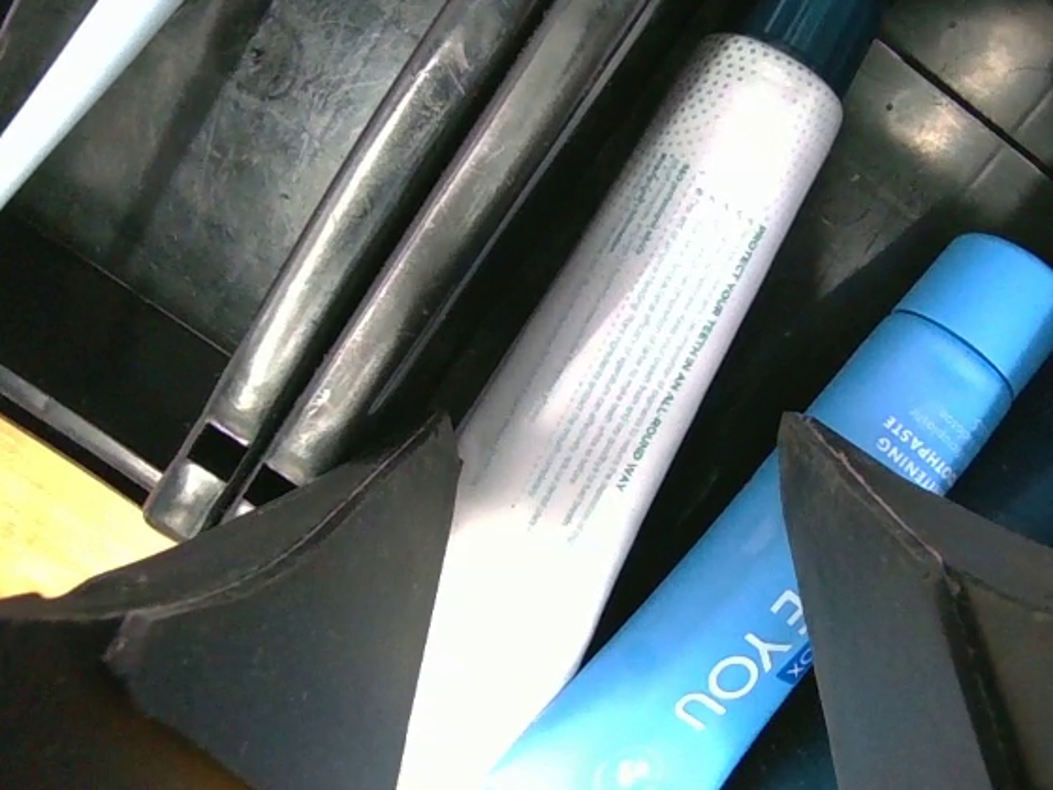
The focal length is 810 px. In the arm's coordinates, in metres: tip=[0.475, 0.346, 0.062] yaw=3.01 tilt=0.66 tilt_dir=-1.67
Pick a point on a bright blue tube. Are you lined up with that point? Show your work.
Bright blue tube: pixel (651, 723)
Going straight down, the gripper lands at: (591, 432)
Offset right in the image ≈ 0.011 m
Offset up in the image ≈ -0.052 m
Image right, in the arm's axes = (cos(yaw), sin(yaw)) = (cos(3.01), sin(3.01)) = (-0.991, 0.131)
Image up, in the arm's axes = (-sin(yaw), cos(yaw)) = (-0.131, -0.991)
Move = offset right * image right + offset up * image up = 0.011 * (-0.991, 0.131) + (-0.052) * (-0.131, -0.991) = (-0.004, 0.053) m
Goal = tip + move = (0.475, 0.346) + (-0.004, 0.053) = (0.471, 0.399) m
Length of the move = sqrt((-0.004)^2 + 0.053^2) = 0.053 m
Lined up (within 0.02 m)? 0.053 >= 0.02, so no
